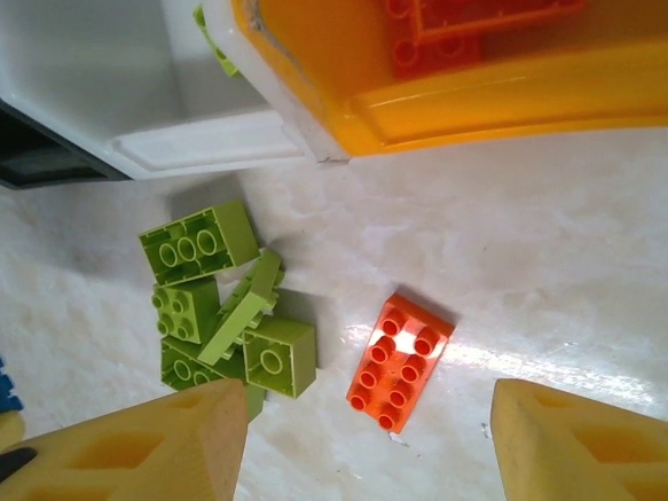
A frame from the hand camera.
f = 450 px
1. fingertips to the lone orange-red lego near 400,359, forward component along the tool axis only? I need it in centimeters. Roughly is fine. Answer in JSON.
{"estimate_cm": 9}
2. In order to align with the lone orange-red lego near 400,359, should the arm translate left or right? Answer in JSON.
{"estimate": "right"}
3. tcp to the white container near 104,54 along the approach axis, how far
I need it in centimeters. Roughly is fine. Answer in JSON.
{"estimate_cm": 14}
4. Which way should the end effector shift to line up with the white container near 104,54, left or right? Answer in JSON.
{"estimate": "left"}
